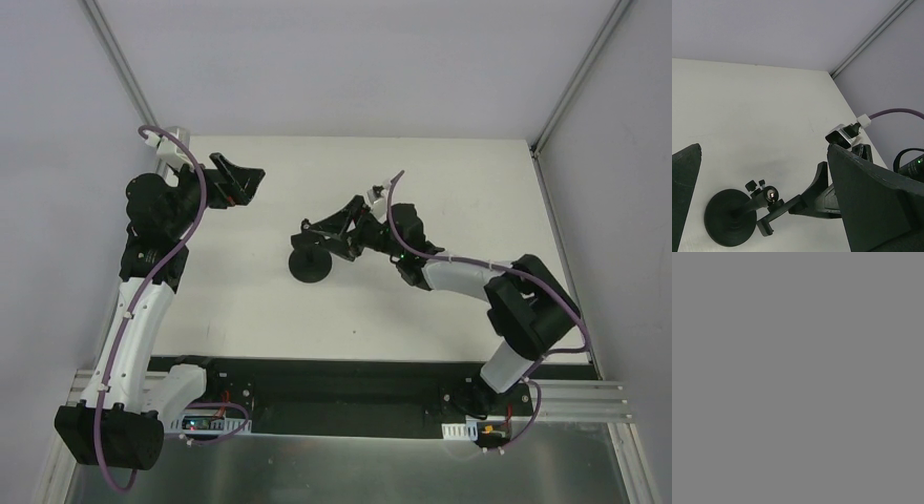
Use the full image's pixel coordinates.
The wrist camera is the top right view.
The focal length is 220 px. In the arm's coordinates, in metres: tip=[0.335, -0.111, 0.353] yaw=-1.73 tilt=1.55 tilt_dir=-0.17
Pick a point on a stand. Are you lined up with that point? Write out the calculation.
Stand: pixel (731, 216)
Going straight down, the gripper lands at: (677, 234)
Gap right in the picture ~ 0.092 m
Gap up in the picture ~ 0.038 m
Picture right, in the arm's axes = (cos(yaw), sin(yaw)) = (cos(-1.73), sin(-1.73)) = (-0.159, -0.987)
Picture up, in the arm's axes = (-sin(yaw), cos(yaw)) = (0.987, -0.159)
Move = gap right * picture right + gap up * picture up = 0.092 * (-0.159, -0.987) + 0.038 * (0.987, -0.159) = (0.023, -0.097) m
Goal = tip + move = (0.335, -0.111) + (0.023, -0.097) = (0.358, -0.208) m
Distance to move = sqrt(0.023**2 + (-0.097)**2) = 0.100 m
Lined up (within 0.02 m)? 0.100 >= 0.02, so no
